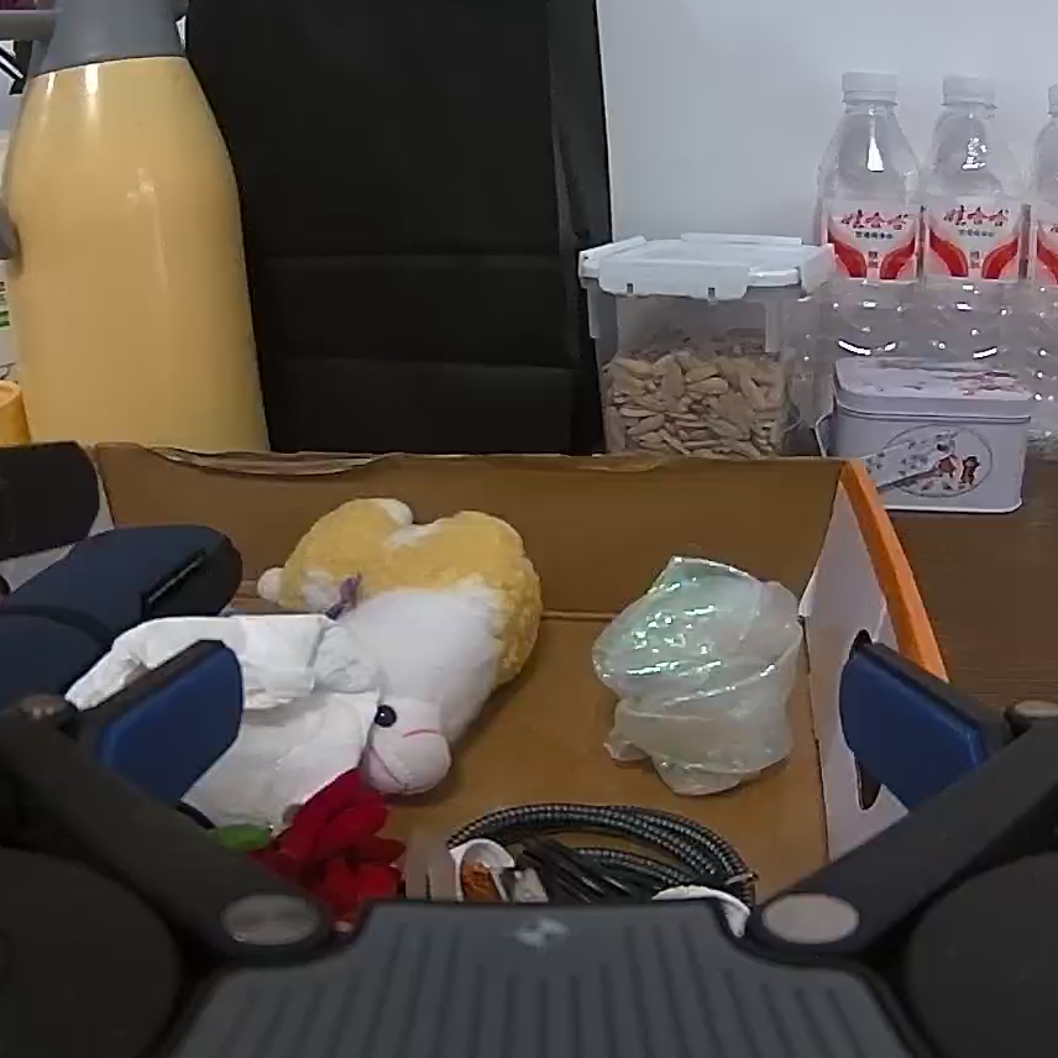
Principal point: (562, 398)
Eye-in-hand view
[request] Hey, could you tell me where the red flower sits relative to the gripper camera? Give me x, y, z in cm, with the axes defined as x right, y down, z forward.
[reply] -4.3, 8.3, 17.3
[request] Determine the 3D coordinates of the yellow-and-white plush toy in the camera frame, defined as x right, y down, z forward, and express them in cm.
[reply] -3.1, 5.3, 28.1
